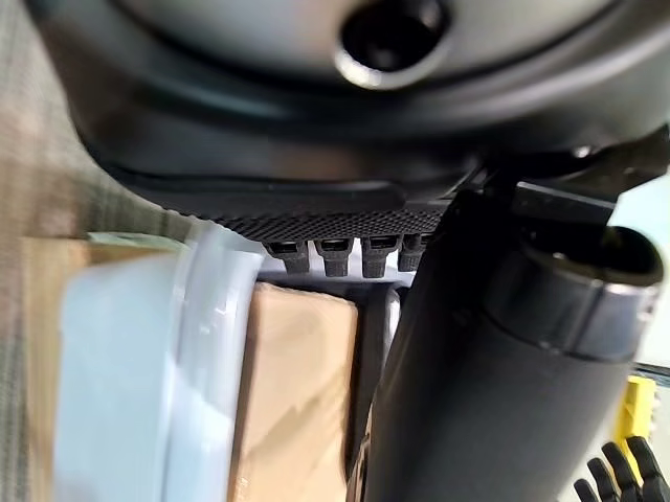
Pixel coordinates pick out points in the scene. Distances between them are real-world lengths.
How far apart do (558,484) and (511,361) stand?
30 millimetres

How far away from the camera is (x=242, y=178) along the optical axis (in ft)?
0.206

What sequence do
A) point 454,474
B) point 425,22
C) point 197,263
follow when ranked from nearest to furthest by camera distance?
point 425,22 → point 454,474 → point 197,263

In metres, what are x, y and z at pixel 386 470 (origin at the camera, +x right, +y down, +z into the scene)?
(0.009, 0.048, 0.075)

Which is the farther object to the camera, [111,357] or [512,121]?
[111,357]

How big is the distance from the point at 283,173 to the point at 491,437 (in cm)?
6.4

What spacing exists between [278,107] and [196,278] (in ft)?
0.335

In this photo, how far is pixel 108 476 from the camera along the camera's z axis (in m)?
0.165

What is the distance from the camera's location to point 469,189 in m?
0.061

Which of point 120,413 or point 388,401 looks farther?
point 120,413

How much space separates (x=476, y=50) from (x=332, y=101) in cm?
2.1

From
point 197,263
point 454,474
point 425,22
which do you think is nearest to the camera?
point 425,22

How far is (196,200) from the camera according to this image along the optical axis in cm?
6.6

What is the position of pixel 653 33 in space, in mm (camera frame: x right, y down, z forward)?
(39, -30, 40)

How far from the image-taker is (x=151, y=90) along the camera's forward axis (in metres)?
0.050

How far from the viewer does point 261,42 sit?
0.043m

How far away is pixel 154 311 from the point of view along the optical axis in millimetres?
154

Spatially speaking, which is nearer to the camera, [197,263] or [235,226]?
[235,226]

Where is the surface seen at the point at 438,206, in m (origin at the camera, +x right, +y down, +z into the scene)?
(0.019, -0.012, 0.068)

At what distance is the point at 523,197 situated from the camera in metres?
0.053

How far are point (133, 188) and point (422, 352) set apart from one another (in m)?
0.067

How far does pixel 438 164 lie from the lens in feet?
0.187
